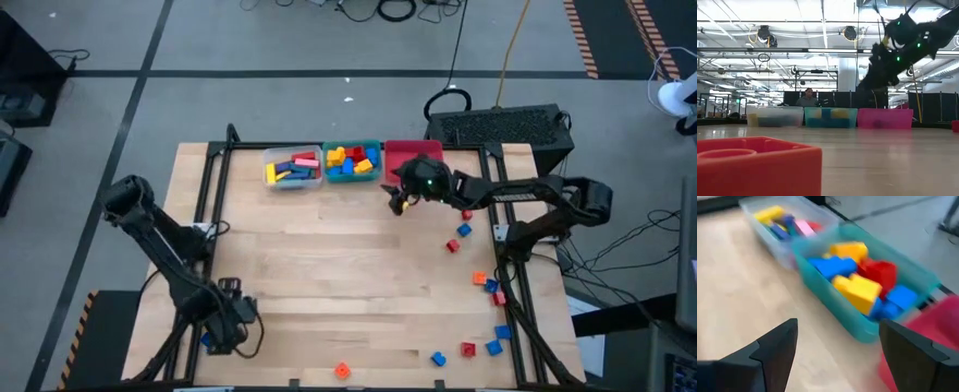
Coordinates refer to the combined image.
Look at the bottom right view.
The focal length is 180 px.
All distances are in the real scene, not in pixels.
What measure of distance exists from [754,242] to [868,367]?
1.107 feet

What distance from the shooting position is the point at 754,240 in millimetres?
390

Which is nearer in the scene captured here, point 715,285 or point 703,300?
point 703,300

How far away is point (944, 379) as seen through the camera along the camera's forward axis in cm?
5.8

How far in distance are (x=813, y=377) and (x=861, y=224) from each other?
221.9 cm

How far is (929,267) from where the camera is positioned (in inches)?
65.55

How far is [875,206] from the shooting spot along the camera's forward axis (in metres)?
2.52

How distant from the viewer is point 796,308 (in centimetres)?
27.2

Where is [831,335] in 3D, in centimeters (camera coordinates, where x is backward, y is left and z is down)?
(-24.5, -0.5, 5.8)

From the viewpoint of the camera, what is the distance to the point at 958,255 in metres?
1.79

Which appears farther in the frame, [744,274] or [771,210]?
[771,210]

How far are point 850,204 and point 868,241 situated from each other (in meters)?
2.58

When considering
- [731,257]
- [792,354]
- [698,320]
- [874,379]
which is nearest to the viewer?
[792,354]

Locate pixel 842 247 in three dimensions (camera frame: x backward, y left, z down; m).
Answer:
(-0.270, -0.022, -0.071)

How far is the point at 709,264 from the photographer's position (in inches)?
13.04

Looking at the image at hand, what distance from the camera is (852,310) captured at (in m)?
0.20

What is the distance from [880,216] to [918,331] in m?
2.38

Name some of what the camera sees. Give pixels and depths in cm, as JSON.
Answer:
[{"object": "teal bin", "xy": [834, 305], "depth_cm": 24.4}]
